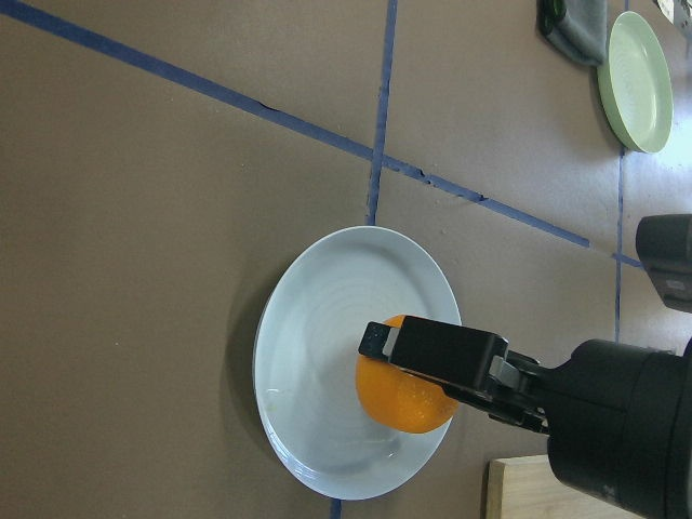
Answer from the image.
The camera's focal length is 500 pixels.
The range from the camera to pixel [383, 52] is 15.9 inches.
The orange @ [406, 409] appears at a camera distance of 11.8 inches.
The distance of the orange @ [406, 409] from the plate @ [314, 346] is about 3.1 inches.
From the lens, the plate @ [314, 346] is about 13.6 inches away.
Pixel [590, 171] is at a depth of 23.5 inches.
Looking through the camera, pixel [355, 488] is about 13.7 inches away.
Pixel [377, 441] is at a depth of 14.7 inches.
